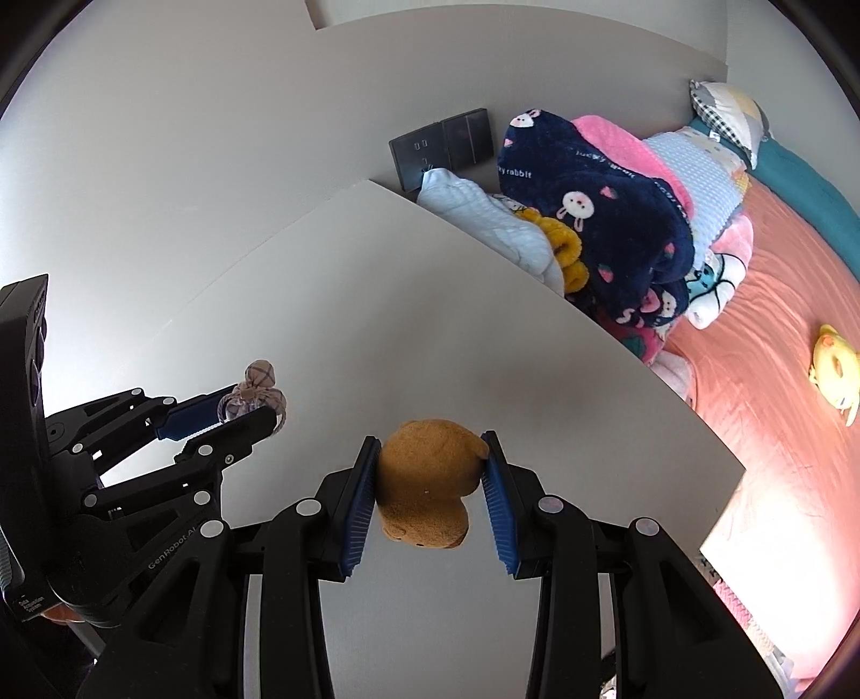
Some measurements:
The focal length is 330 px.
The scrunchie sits 15.6 cm from the camera.
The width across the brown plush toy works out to 3.1 cm.
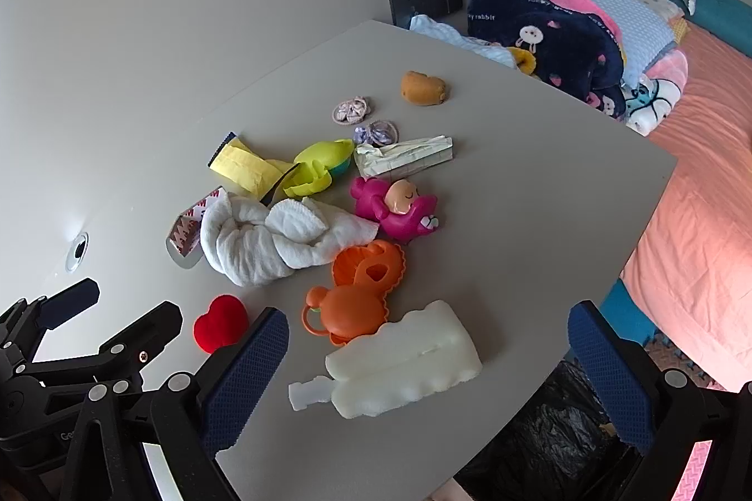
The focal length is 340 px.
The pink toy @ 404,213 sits 22.6 cm from the camera.
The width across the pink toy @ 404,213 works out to 3.7 cm.
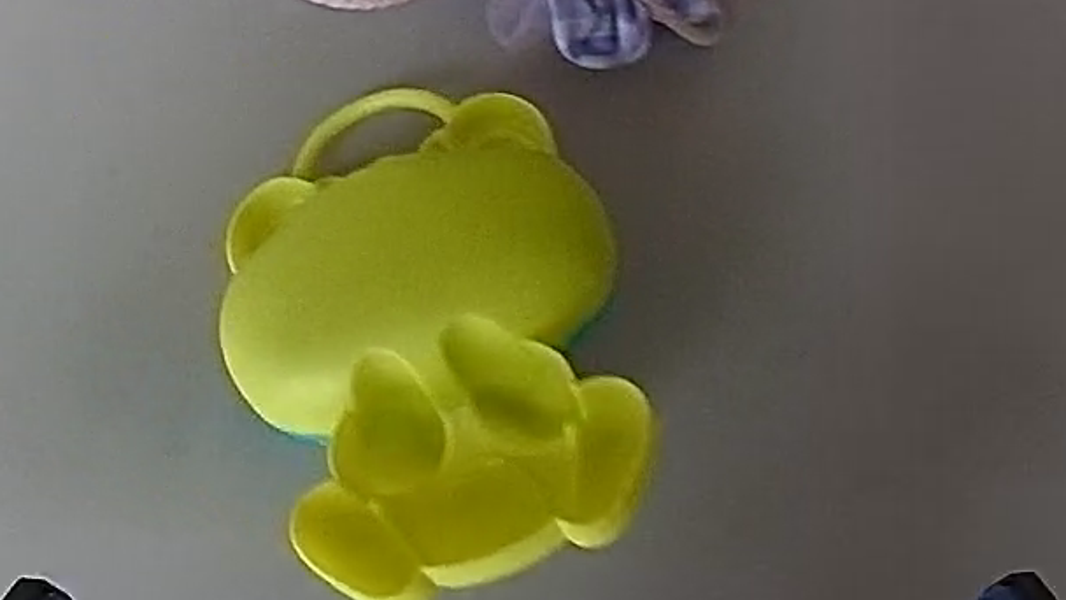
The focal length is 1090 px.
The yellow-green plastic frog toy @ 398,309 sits 13.3 cm from the camera.
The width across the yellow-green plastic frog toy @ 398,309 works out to 5.0 cm.
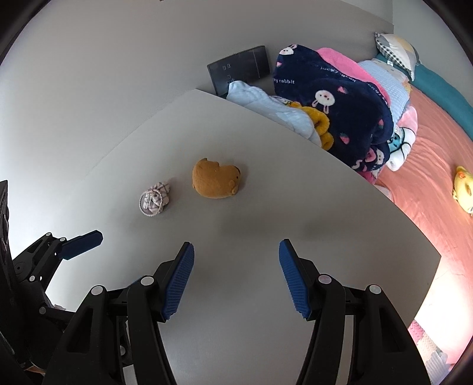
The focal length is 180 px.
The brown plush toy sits 16.2 cm from the camera.
